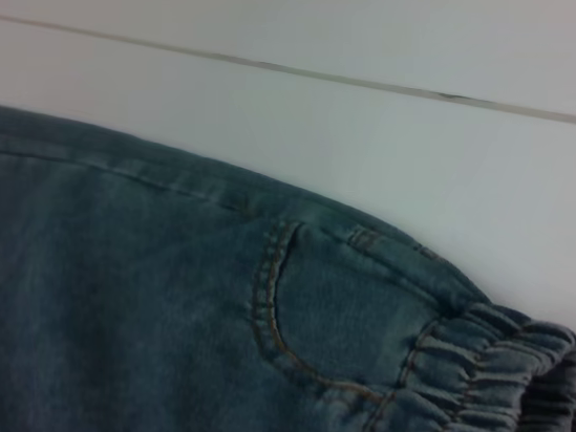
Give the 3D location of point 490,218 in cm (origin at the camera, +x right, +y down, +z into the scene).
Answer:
(9.0, 0.1, 28.1)

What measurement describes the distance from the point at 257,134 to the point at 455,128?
0.341 feet

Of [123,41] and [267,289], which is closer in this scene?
[267,289]

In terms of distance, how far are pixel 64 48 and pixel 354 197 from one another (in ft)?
0.792

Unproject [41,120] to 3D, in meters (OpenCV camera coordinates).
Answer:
(-0.148, -0.058, 0.387)

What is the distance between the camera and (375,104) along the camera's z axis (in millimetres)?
333

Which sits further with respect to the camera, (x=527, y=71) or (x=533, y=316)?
(x=527, y=71)

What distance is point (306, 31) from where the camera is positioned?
37.6 centimetres

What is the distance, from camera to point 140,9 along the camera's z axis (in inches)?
16.92

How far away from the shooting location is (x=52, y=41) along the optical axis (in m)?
0.436

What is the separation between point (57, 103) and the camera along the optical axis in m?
0.400

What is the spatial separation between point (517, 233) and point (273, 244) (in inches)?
4.24

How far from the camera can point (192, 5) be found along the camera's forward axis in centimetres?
41.8

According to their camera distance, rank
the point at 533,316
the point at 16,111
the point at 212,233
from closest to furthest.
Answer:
the point at 533,316 → the point at 212,233 → the point at 16,111

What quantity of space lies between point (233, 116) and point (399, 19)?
11.0 cm

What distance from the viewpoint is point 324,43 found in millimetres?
367

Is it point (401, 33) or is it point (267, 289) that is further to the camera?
point (401, 33)

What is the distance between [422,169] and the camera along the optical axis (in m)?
0.304

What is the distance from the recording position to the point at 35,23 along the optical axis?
45.7cm

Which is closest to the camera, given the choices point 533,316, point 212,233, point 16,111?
point 533,316

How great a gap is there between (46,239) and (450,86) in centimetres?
22.2

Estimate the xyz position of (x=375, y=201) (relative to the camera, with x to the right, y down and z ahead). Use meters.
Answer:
(0.041, -0.007, 0.301)

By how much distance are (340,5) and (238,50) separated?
67mm
